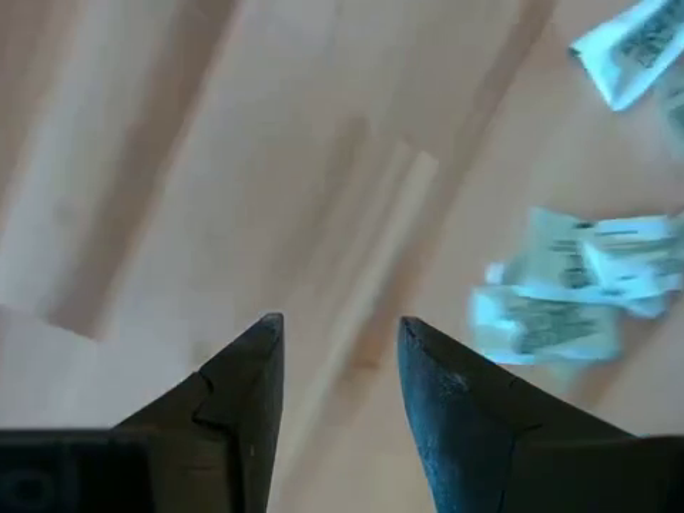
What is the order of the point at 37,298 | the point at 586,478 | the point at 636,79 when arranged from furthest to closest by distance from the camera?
the point at 636,79 > the point at 37,298 > the point at 586,478

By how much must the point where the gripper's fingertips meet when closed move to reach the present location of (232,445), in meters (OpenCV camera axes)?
(-0.015, 0.004, -0.052)

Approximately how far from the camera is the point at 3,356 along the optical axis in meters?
0.156

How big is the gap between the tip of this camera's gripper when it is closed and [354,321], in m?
0.070

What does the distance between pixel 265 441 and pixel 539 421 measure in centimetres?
4.4

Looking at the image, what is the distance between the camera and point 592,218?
0.190 metres

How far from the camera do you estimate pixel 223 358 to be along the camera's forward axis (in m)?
0.079

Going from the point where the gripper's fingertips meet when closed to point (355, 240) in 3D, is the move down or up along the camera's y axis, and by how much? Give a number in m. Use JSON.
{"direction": "up", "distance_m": 0.026}

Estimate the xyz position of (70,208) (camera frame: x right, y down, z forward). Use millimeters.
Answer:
(-93, -16, 151)

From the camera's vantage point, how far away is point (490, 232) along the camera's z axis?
183mm

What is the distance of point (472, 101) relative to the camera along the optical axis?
0.565 ft

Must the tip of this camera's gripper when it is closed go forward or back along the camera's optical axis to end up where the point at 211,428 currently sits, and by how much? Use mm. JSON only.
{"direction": "back", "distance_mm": 53}

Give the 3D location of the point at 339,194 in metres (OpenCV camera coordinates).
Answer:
(-0.001, -0.022, 0.169)

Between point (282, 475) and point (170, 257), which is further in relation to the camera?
point (282, 475)

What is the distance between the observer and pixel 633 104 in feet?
0.602

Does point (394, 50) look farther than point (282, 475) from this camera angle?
No

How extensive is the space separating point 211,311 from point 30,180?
0.076m

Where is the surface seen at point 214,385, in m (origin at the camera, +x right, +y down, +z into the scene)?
(-0.020, 0.020, 0.069)

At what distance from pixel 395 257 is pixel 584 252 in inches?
2.92

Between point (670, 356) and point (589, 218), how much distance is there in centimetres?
7.8

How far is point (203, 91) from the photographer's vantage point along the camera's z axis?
153mm

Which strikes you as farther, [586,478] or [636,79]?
[636,79]

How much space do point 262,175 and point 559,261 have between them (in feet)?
0.390

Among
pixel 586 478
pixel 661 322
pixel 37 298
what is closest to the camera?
pixel 586 478

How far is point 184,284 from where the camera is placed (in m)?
0.164

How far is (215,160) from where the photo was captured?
0.158 meters
